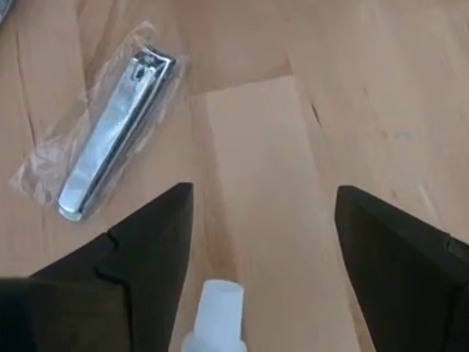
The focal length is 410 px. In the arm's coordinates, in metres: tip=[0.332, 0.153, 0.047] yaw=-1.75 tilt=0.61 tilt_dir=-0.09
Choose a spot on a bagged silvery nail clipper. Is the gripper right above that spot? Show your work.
Bagged silvery nail clipper: pixel (107, 134)
Going straight down, the gripper lands at: (270, 210)
Offset right in the image ~ -0.067 m
Offset up in the image ~ 0.031 m
Image right, in the arm's axes = (cos(yaw), sin(yaw)) = (cos(-1.75), sin(-1.75)) = (-0.178, -0.984)
Image up, in the arm's axes = (-sin(yaw), cos(yaw)) = (0.984, -0.178)
Move = offset right * image right + offset up * image up = -0.067 * (-0.178, -0.984) + 0.031 * (0.984, -0.178) = (0.042, 0.060) m
New position = tip + move = (0.332, 0.153) + (0.042, 0.060) = (0.374, 0.213) m
Distance to move = sqrt(0.042**2 + 0.060**2) = 0.073 m
Lined up (within 0.02 m)? 0.073 >= 0.02, so no
